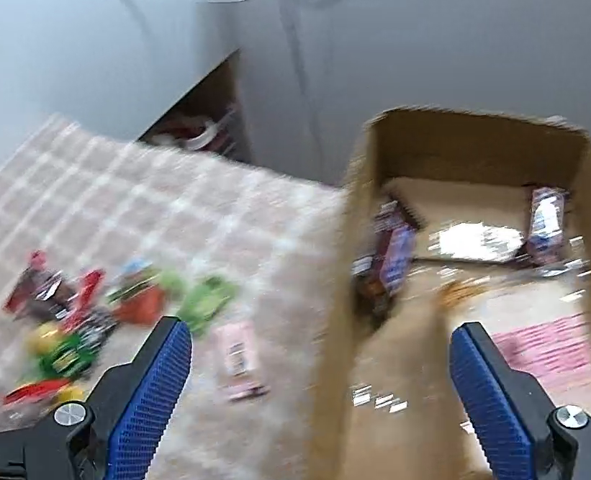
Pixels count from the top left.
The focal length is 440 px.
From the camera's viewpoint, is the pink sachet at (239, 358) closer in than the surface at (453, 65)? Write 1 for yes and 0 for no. 1
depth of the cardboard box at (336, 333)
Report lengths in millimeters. 204 mm
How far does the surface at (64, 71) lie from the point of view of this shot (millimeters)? 452 mm
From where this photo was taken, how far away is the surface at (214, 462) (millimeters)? 214 mm
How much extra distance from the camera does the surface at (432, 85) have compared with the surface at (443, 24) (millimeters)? 85 mm
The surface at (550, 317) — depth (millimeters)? 191 mm
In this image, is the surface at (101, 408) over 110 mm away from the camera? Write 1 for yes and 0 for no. 0
